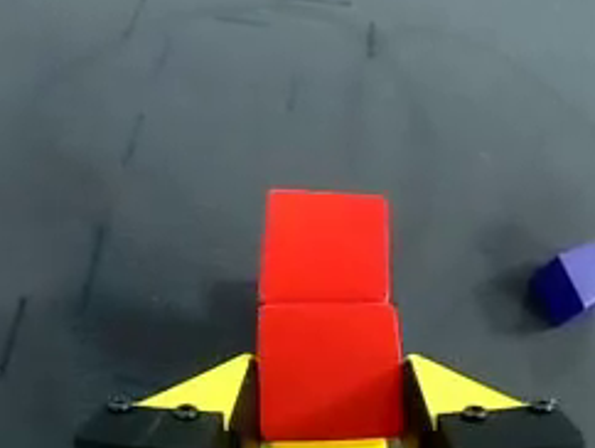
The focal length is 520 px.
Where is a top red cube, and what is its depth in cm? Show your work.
Position in the image: (323, 242)
Edges: (264, 247), (389, 247)
Size in the image = 389 - 264 = 125 px
Actual size ≈ 3.0 cm
Distance from the camera = focal length * actual size / size in the image = 520 * 3.0 / 125 = 12.5 cm
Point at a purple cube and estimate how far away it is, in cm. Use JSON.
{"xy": [581, 276], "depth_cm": 22.6}
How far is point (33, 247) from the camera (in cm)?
23.1
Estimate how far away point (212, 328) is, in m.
0.224
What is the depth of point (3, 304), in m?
0.212
